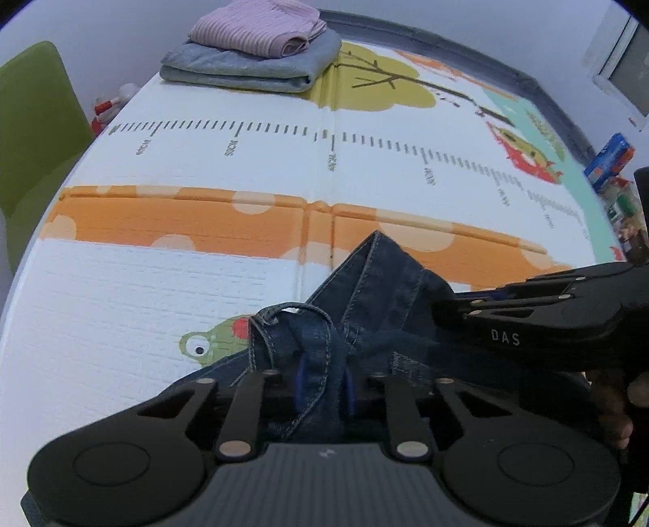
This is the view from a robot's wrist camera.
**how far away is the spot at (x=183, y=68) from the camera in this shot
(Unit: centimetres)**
32.4 centimetres

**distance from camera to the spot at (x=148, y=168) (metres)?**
0.263 metres

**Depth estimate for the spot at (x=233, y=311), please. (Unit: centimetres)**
20.9 centimetres

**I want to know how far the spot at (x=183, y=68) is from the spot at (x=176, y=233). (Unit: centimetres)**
30.0 centimetres

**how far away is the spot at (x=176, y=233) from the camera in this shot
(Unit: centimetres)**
23.2 centimetres

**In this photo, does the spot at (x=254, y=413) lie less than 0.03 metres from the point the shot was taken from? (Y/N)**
N

